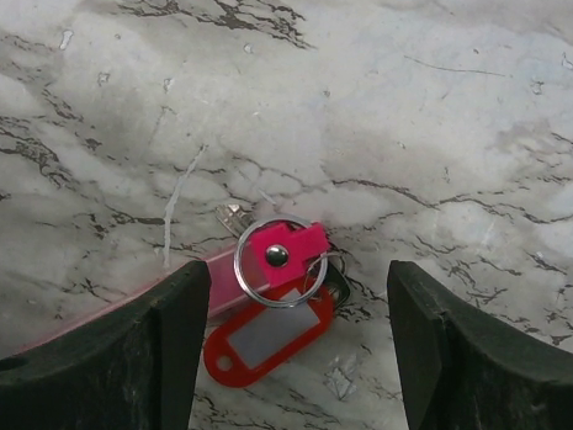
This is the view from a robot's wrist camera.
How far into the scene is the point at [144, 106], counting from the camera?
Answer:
About 16.3 cm
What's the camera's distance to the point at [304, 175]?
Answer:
About 16.4 cm
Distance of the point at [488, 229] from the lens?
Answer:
About 16.5 cm
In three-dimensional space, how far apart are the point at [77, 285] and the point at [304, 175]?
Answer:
About 8.5 cm
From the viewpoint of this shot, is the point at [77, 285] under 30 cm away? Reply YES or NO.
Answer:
YES
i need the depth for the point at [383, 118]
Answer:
About 16.3 cm
